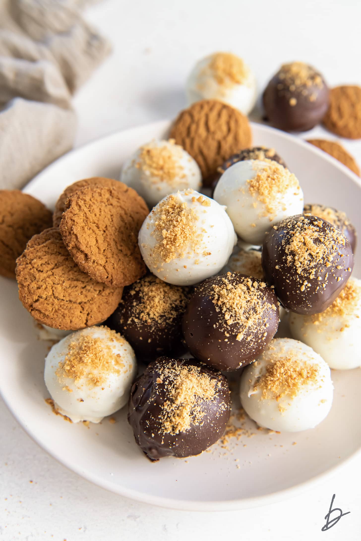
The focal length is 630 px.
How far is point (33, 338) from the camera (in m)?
0.288
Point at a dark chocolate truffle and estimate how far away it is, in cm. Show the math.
Position in the image: (306, 263)
Endpoints: (296, 215), (317, 312)
Size in the image = sqrt((317 - 296)^2 + (312 - 215)^2) = 99 px
Physical size ≈ 4.0 cm
Distance from the camera = focal length * physical size / size in the image = 630 * 4.0 / 99 = 25.5 cm
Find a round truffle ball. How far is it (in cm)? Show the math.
Position in the image: (178, 408)
Endpoints: (137, 443), (220, 372)
Size in the image = sqrt((220 - 137)^2 + (443 - 372)^2) = 109 px
Physical size ≈ 4.3 cm
Distance from the camera = focal length * physical size / size in the image = 630 * 4.3 / 109 = 24.9 cm
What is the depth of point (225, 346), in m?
0.250
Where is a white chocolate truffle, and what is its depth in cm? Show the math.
Position in the image: (186, 238)
Endpoints: (148, 267), (224, 210)
Size in the image = sqrt((224 - 148)^2 + (267 - 210)^2) = 95 px
Physical size ≈ 3.9 cm
Distance from the camera = focal length * physical size / size in the image = 630 * 3.9 / 95 = 25.9 cm
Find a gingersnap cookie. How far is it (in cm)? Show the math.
Position in the image: (60, 285)
Endpoints: (23, 252), (99, 322)
Size in the image = sqrt((99 - 23)^2 + (322 - 252)^2) = 103 px
Physical size ≈ 4.4 cm
Distance from the camera = focal length * physical size / size in the image = 630 * 4.4 / 103 = 26.9 cm
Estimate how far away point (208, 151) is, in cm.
32.2
